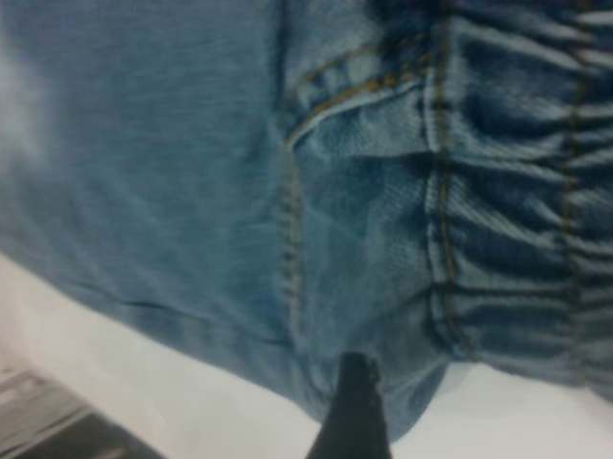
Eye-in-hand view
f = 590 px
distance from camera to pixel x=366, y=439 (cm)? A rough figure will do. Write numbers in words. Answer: nine centimetres
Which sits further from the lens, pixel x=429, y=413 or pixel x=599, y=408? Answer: pixel x=429, y=413
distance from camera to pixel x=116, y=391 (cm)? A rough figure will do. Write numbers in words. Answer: thirty-six centimetres
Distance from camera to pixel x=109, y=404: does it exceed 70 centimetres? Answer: no
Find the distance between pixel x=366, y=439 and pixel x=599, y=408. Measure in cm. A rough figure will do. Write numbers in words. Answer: nine centimetres
